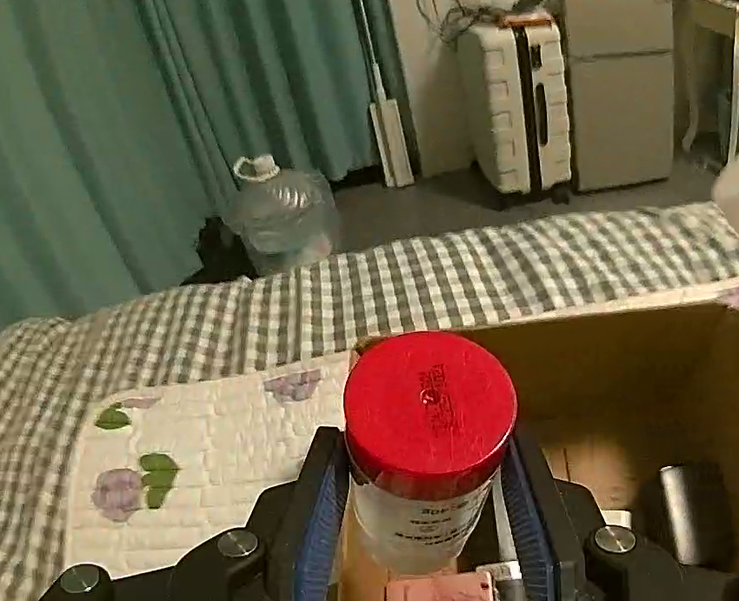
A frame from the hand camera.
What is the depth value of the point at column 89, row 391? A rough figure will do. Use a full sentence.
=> From the viewpoint of this photo, the point at column 89, row 391 is 447 millimeters away.
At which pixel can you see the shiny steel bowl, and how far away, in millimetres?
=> No shiny steel bowl in view, so I can't say.
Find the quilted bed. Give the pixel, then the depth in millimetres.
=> column 180, row 459, 367 millimeters
